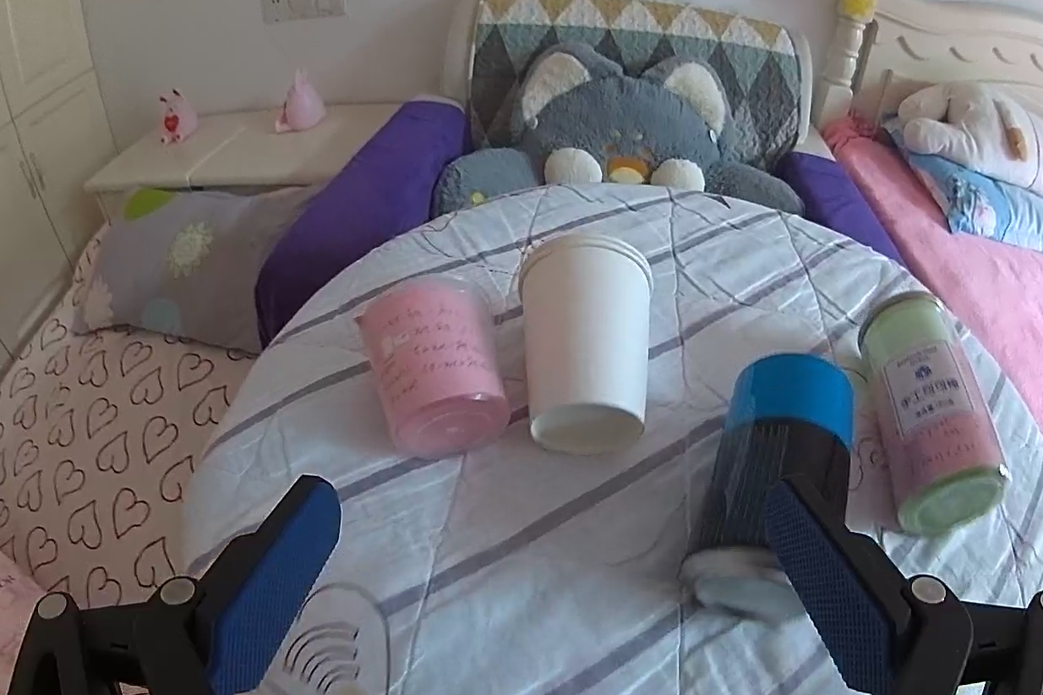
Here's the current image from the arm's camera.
Pushing the headboard at [891, 46] to the white paper cup at [586, 290] moves it, in depth from the camera, closer
To reach the horizontal middle of the picture, the headboard at [891, 46] must slide left.
The side of the image the pink cup at [431, 328] must move toward to reach the cushion at [182, 256] is the left.
The way the pink cup at [431, 328] must go, vertically in the frame, to land at the headboard at [891, 46] is up.
Toward the headboard at [891, 46], the cushion at [182, 256] must move in the image in this vertical direction: up.
toward the pink cup at [431, 328], the camera-relative depth direction for the cushion at [182, 256]: closer
